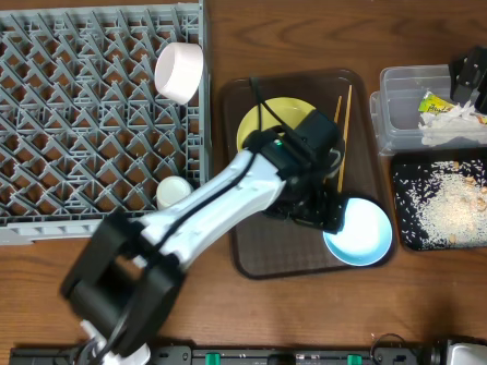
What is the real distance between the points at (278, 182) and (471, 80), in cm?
24.9
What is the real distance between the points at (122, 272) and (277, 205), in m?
0.319
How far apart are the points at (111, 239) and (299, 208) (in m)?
0.331
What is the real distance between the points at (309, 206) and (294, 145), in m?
0.114
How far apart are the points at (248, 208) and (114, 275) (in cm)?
15.6
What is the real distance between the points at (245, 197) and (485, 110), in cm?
29.2
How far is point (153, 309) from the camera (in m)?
0.436
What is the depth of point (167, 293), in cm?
43.3
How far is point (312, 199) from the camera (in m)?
0.715
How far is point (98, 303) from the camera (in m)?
0.467
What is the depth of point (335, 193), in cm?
72.8
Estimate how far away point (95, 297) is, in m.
0.469
